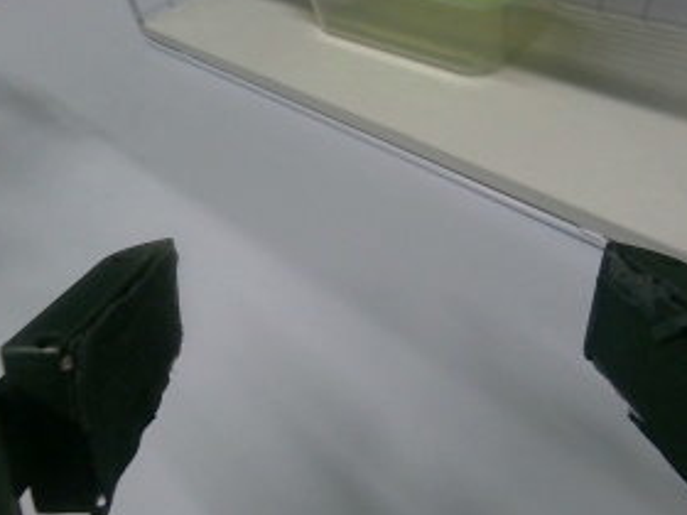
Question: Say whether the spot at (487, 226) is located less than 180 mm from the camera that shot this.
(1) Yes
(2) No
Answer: (2) No

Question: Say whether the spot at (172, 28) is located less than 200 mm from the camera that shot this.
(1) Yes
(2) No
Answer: (2) No

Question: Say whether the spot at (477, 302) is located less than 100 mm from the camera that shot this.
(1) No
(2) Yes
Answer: (1) No

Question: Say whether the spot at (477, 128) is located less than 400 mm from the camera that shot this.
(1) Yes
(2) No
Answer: (1) Yes

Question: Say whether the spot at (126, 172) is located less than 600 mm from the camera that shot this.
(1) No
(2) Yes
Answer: (2) Yes

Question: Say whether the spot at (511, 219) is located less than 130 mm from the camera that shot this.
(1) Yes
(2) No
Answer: (2) No

